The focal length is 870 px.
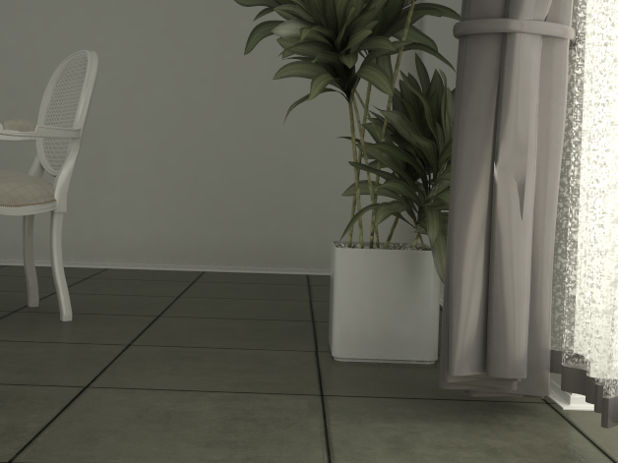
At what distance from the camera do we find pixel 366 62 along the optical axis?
2571 mm

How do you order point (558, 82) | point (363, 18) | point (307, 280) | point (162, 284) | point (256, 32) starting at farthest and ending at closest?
point (307, 280)
point (162, 284)
point (256, 32)
point (363, 18)
point (558, 82)

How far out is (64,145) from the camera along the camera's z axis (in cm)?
338

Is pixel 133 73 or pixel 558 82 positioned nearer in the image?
pixel 558 82

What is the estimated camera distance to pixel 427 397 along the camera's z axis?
2298 mm

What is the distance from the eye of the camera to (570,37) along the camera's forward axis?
6.84ft

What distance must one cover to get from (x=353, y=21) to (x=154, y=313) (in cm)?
160

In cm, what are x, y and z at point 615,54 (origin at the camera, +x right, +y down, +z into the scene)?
(62, -36, 178)

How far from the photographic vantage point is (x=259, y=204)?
5.22 m

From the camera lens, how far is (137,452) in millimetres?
1749

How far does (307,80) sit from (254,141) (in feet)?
1.59

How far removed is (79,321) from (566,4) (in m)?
2.10

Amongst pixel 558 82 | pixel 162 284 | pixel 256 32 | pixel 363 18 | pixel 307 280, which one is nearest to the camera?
pixel 558 82

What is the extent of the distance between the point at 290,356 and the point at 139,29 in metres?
3.03

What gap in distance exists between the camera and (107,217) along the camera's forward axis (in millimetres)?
5207

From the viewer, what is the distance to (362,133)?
8.95 feet

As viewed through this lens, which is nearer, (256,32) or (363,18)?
(363,18)

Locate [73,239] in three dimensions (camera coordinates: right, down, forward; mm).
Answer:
(-1427, 48, 5210)

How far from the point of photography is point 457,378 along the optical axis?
6.79 ft

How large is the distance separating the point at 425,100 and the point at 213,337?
3.69 ft

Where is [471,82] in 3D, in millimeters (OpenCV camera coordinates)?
(381, -351, 2042)

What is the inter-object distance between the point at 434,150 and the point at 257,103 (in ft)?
8.95

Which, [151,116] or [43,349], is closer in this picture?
[43,349]
